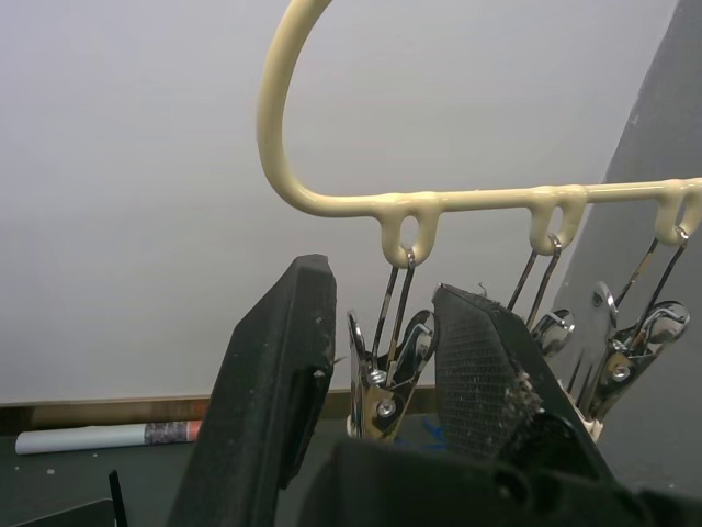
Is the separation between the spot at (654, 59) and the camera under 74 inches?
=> Yes.
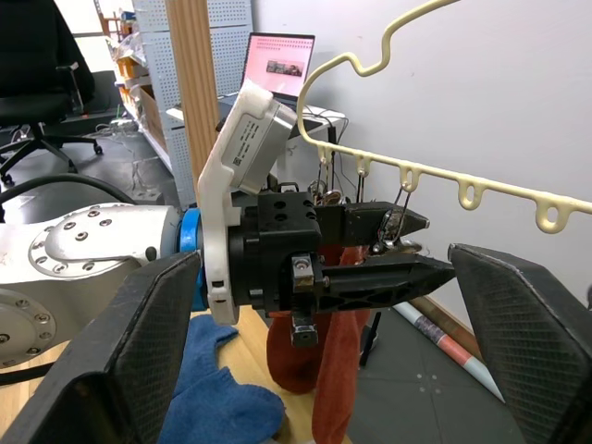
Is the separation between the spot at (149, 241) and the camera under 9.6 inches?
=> Yes.
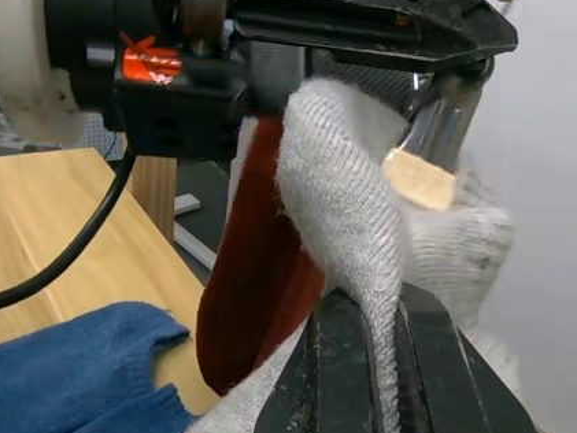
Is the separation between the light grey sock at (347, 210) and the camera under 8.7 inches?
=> Yes.
